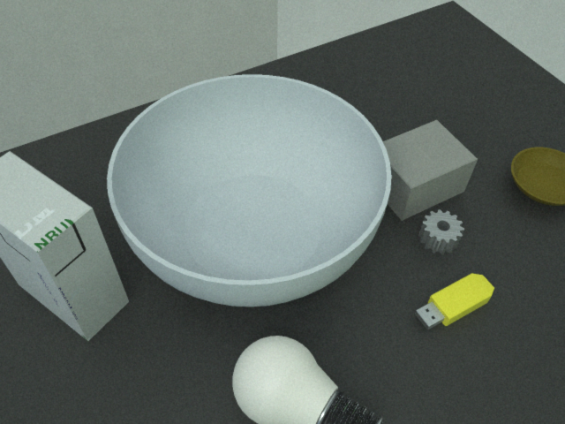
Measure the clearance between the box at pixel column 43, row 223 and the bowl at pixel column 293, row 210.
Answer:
around 10 millimeters
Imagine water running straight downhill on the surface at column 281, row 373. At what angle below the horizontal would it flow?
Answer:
around 13°
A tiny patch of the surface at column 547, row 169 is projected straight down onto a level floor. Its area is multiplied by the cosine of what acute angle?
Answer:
around 1°
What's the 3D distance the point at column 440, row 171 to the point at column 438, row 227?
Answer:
around 36 millimeters
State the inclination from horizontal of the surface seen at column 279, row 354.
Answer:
around 12°
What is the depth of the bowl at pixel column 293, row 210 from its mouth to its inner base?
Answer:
around 58 millimeters
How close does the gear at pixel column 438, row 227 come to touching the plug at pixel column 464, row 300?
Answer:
around 22 millimeters
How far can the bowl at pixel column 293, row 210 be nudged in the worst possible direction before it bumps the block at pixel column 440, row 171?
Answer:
around 14 millimeters
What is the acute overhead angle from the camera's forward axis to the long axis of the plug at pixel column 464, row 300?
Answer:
around 59°
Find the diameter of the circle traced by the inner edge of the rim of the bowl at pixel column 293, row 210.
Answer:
around 154 millimeters
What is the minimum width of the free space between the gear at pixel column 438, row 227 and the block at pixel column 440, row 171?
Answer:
around 10 millimeters
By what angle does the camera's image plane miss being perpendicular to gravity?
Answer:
around 38°
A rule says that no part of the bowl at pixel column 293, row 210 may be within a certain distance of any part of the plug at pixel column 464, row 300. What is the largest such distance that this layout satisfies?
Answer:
around 48 millimeters
